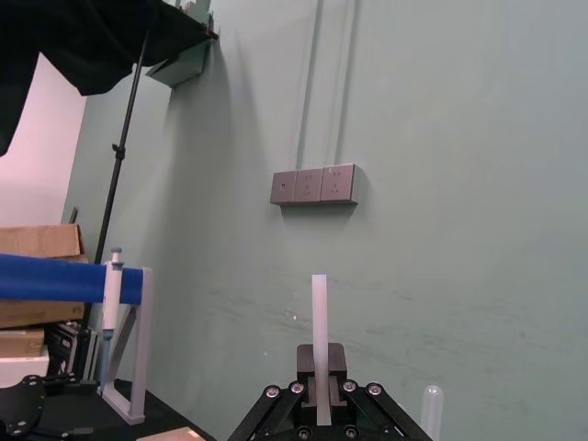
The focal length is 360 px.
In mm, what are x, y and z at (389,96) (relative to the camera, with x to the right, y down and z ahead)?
(216, -306, 851)

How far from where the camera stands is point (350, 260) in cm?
83.9

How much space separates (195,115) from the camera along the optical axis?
146.3 cm

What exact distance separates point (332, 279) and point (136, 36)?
1.179 meters

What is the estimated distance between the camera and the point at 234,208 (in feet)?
3.847

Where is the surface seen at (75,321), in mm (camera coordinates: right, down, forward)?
(-1083, 462, 1751)

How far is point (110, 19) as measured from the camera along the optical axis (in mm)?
1250

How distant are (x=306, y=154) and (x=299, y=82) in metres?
0.246

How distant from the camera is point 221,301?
1.128m

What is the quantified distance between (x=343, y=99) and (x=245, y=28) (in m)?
0.631

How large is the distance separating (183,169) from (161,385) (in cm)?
81.1

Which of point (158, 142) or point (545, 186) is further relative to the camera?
point (158, 142)

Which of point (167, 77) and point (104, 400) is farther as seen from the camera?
point (167, 77)

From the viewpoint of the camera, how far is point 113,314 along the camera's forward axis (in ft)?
2.095

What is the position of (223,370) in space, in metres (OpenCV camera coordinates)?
(-0.218, 0.427, 1.065)

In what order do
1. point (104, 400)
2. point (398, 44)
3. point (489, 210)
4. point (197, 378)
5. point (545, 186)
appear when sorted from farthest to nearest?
point (197, 378), point (398, 44), point (104, 400), point (489, 210), point (545, 186)

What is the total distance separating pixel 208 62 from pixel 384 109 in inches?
36.74

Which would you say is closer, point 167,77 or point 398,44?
point 398,44

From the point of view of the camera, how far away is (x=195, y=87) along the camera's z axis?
151.2 cm

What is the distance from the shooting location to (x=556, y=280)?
0.572 meters

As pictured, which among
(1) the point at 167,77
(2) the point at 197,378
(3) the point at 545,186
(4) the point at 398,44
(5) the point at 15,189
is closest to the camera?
(3) the point at 545,186

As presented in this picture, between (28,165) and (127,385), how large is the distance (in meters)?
2.205

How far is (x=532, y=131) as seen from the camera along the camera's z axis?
635 millimetres
